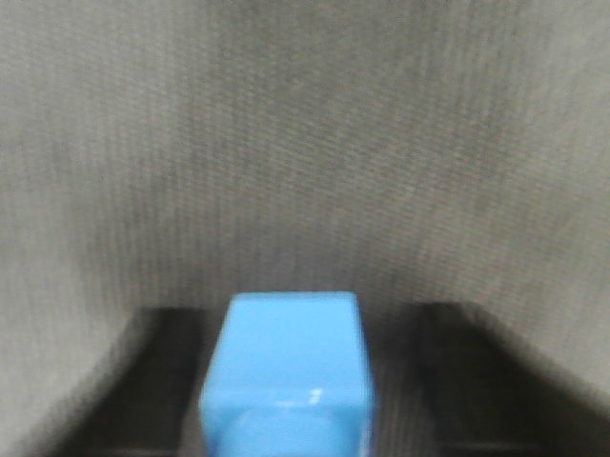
Tell me how far into the scene the light blue block at (x=291, y=372) sits, measured from the camera. -> 81 millimeters.
For this image, determine the depth of the dark grey ribbed conveyor at (x=305, y=143). -> 105 millimeters.
Give me the range from the camera to the spot at pixel (x=401, y=229). -> 111 millimeters.
What is the distance between the camera and the spot at pixel (x=559, y=58)? -> 97 millimeters.
